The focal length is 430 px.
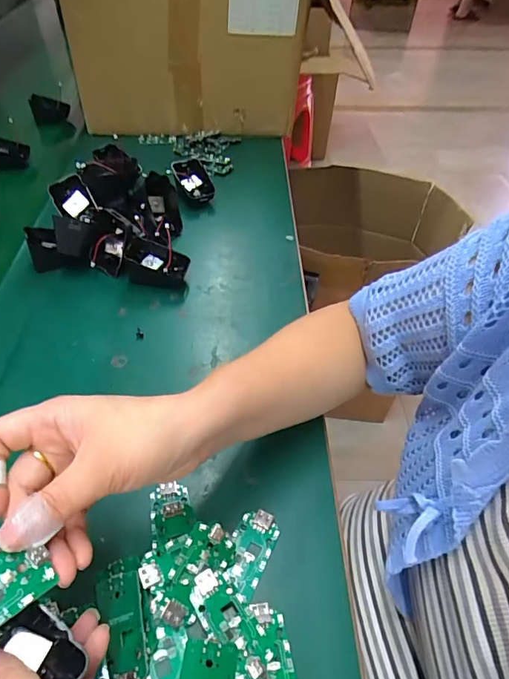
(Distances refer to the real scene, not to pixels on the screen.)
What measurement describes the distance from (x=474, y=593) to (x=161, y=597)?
181 mm

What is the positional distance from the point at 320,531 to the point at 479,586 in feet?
0.390

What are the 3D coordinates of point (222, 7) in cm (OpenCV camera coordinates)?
(-4.5, -43.2, 60.6)

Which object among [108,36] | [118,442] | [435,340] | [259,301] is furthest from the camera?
[108,36]

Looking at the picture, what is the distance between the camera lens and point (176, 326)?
44.4 centimetres

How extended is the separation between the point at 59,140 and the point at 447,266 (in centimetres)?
85.8

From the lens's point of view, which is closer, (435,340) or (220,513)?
(435,340)

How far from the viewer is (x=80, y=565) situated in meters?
0.202

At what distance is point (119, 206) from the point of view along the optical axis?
0.543 metres

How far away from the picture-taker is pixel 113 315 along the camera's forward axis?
0.454 metres

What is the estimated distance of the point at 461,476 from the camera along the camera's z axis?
0.228 metres

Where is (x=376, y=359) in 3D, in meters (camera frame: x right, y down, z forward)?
(0.089, 0.016, 0.321)

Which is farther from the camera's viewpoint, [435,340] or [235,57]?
[235,57]

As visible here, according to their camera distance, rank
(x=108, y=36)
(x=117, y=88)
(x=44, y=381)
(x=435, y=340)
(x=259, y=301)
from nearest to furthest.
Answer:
(x=435, y=340) < (x=44, y=381) < (x=259, y=301) < (x=108, y=36) < (x=117, y=88)

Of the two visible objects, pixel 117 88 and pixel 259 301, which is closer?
pixel 259 301

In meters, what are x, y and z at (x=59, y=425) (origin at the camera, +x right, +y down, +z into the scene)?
(-0.101, 0.045, 0.211)

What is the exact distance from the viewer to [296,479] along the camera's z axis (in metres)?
0.336

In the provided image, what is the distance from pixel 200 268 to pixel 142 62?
414 millimetres

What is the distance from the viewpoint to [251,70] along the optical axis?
0.771 metres

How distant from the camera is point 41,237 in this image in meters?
0.493

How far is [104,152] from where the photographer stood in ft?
2.058

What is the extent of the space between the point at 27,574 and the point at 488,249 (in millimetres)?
300

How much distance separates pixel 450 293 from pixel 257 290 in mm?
261
